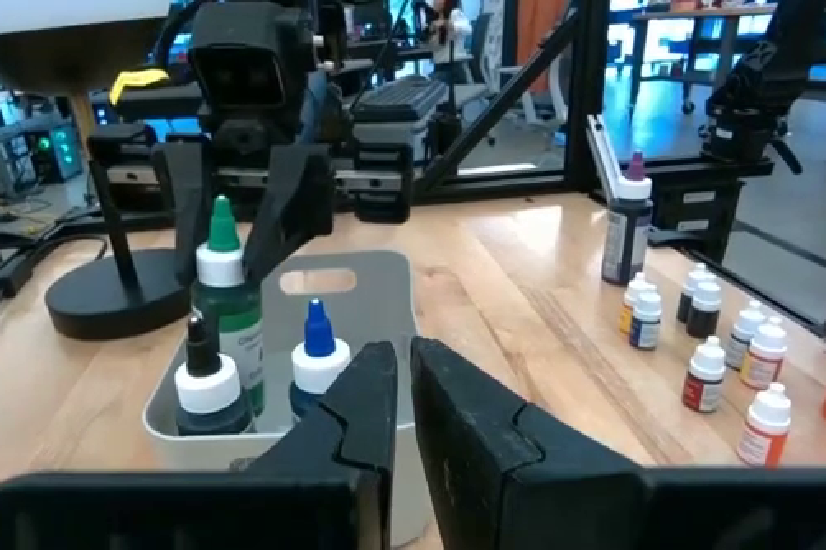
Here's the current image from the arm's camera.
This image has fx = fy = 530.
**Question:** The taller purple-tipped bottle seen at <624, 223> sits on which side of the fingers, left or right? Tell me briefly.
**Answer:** Confirmed: right.

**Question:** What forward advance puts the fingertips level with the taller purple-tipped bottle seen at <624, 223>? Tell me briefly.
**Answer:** 35.1 centimeters along the approach axis.

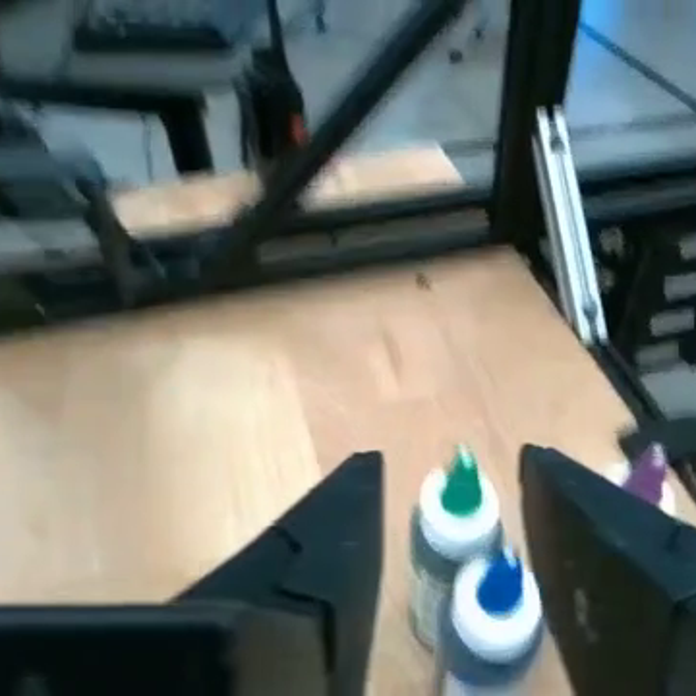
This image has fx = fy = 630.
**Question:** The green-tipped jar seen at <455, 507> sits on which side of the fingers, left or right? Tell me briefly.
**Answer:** Confirmed: right.

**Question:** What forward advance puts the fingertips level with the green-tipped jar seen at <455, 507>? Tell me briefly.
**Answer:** 8.4 centimeters along the approach axis.

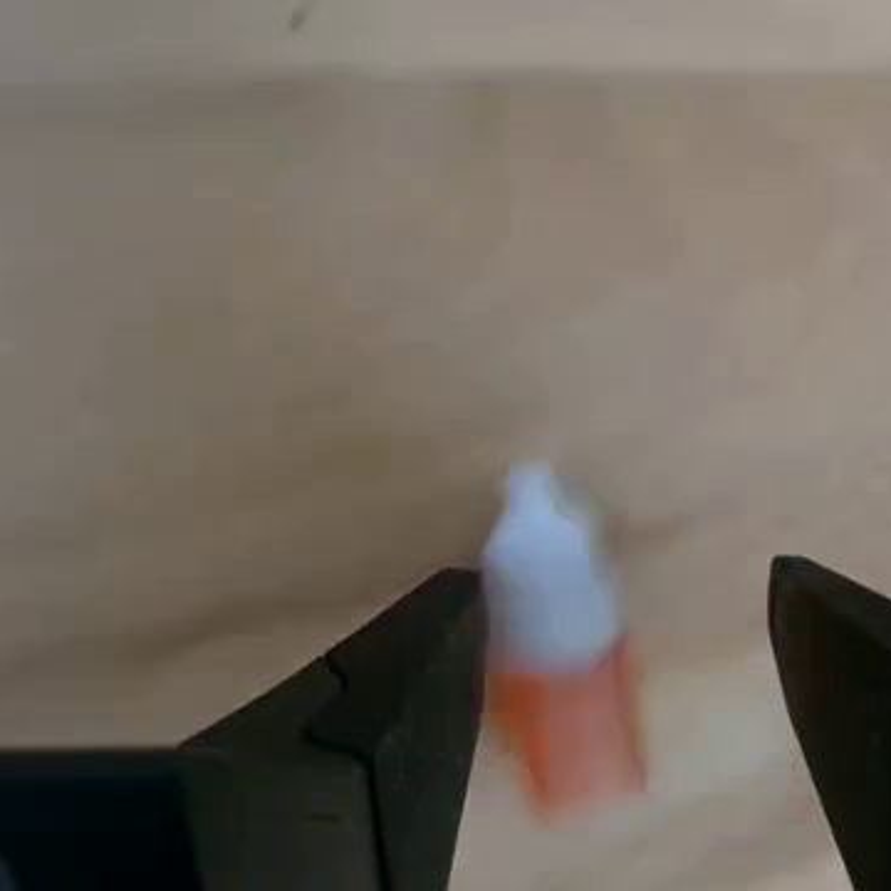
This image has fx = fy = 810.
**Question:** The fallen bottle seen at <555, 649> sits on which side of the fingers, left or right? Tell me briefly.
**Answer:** Confirmed: left.

